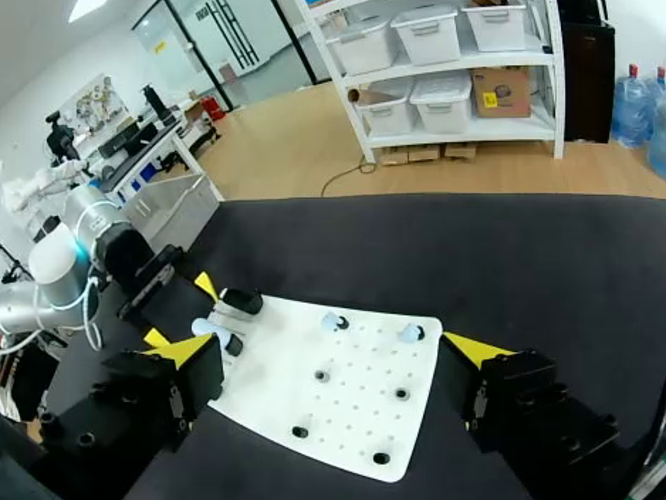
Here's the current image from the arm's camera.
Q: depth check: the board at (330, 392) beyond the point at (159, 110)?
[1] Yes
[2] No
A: [2]
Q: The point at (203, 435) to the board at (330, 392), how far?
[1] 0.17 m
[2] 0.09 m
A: [1]
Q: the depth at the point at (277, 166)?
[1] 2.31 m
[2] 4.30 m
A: [1]
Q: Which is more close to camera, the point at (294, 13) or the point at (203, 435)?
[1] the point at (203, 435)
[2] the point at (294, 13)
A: [1]
